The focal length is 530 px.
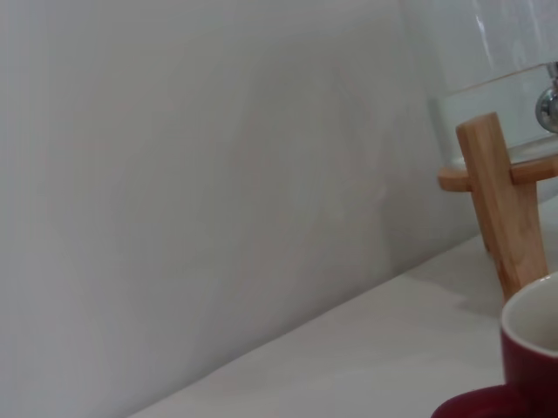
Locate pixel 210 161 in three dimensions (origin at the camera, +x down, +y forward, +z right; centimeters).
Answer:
(-4.3, 45.7, -5.4)

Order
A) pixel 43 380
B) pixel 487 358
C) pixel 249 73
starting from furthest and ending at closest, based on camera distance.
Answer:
pixel 249 73, pixel 43 380, pixel 487 358

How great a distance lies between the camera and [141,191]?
0.429 meters

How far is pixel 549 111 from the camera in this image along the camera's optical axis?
13.53 inches

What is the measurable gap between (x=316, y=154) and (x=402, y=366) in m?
0.223

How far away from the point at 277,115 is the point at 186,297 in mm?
183

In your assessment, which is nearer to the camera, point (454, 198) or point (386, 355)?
point (386, 355)

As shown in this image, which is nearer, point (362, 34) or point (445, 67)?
point (445, 67)

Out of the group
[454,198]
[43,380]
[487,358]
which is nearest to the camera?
[487,358]

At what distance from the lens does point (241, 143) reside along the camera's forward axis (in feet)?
1.546

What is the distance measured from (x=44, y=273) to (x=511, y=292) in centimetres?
33.1

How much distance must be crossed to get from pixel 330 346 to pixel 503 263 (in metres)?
0.147

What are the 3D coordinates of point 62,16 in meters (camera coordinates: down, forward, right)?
(-0.144, 0.395, -0.155)

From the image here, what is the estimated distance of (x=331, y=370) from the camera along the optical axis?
1.258 feet

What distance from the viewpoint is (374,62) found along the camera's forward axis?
0.540 m

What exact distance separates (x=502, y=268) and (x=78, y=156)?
0.315 meters

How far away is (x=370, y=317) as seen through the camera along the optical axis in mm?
455

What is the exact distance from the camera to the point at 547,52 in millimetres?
369

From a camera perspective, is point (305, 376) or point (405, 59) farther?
point (405, 59)

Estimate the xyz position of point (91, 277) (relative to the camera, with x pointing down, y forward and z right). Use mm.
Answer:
(51, 412, -140)

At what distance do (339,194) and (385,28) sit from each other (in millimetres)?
180

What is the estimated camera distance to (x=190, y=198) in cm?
44.9

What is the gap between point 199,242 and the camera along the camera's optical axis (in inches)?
17.85
